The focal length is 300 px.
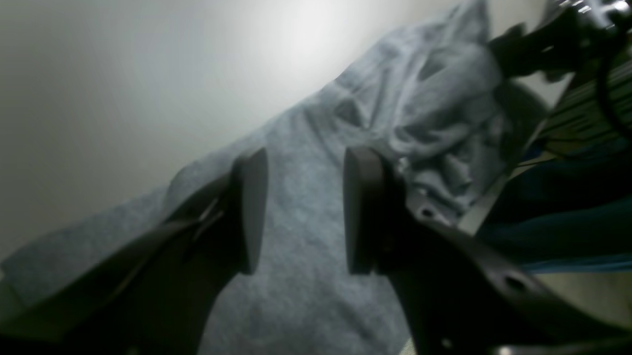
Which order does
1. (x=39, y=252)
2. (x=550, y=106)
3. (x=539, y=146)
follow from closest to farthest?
(x=39, y=252)
(x=550, y=106)
(x=539, y=146)

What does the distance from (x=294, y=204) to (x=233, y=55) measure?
5.16 inches

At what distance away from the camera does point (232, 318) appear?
6.74 inches

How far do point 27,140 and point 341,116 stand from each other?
0.207 meters

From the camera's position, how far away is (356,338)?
7.76 inches

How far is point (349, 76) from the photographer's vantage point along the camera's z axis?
0.913 ft

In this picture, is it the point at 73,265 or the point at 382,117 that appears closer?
the point at 73,265

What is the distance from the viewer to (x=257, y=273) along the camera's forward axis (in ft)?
0.601

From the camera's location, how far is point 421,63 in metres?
0.304

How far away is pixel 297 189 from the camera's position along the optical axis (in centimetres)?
21.2

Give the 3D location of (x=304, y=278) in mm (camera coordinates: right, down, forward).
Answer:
(-8, 67, 194)

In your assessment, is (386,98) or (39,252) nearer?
(39,252)

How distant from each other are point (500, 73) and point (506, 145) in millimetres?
92

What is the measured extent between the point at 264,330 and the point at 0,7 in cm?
25.8

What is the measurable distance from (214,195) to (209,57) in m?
0.177

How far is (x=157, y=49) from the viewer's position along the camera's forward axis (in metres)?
0.214

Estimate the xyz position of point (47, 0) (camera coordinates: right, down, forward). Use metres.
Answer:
(-0.178, -0.117, 0.194)

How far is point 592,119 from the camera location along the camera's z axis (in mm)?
722

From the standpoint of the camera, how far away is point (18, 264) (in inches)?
5.58

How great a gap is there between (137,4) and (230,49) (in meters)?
0.071

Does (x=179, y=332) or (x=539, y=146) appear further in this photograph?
(x=539, y=146)

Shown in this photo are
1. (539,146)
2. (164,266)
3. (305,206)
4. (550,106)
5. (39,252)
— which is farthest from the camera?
(539,146)

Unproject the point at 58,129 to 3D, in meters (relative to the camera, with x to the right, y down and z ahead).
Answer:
(-0.152, -0.028, 0.174)
